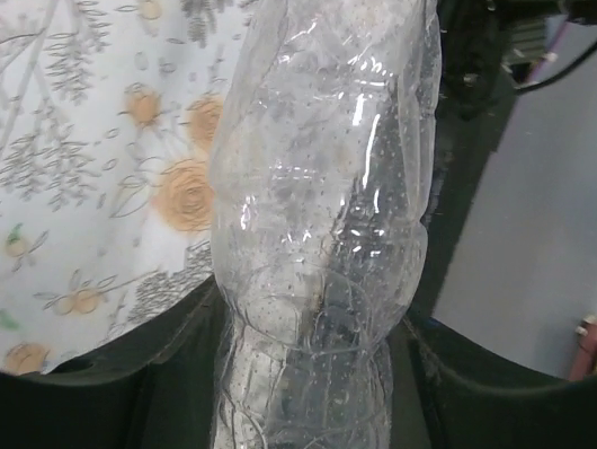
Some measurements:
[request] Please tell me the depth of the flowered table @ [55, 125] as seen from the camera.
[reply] 20.7cm
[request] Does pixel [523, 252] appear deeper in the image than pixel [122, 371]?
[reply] yep
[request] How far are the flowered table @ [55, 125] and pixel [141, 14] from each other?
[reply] 6.9cm
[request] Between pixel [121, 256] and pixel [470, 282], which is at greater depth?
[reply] pixel [470, 282]
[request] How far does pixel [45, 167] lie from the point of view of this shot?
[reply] 20.8cm
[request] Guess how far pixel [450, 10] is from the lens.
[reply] 33.6cm
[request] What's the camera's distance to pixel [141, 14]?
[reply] 22.0cm
